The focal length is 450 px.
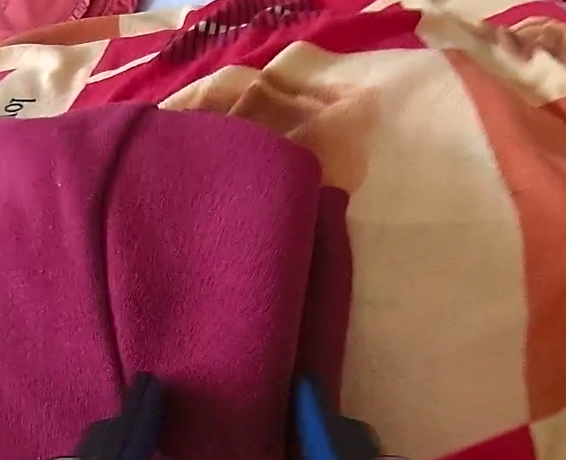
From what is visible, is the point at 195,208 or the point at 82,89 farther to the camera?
the point at 82,89

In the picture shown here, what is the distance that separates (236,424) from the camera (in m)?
0.107

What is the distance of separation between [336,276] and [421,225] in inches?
2.02

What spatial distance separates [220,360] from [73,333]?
0.046 meters

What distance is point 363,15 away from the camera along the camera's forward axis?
0.297 meters

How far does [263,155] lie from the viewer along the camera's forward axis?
0.146 metres

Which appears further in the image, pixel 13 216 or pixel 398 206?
pixel 398 206

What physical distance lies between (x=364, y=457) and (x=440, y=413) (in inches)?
3.31

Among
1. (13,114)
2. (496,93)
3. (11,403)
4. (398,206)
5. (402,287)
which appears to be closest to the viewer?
(11,403)

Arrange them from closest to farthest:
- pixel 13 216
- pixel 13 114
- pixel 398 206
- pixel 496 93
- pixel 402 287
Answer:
1. pixel 13 216
2. pixel 402 287
3. pixel 398 206
4. pixel 496 93
5. pixel 13 114

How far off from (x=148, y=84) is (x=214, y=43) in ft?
0.226

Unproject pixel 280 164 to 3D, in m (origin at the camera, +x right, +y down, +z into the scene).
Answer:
(-0.001, -0.021, 0.145)

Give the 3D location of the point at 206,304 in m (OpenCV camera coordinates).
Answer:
(-0.021, 0.021, 0.123)

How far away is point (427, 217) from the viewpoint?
0.629ft

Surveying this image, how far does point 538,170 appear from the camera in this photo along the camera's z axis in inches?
7.91

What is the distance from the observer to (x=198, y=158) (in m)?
0.146

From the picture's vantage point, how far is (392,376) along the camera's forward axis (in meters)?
0.154

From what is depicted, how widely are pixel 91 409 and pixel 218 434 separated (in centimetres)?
3.8

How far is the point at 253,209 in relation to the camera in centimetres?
13.6

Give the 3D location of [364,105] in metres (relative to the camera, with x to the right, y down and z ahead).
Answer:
(0.042, -0.063, 0.220)

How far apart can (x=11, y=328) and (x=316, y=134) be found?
0.154 meters

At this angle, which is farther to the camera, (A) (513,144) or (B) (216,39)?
(B) (216,39)

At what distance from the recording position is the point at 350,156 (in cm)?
20.7
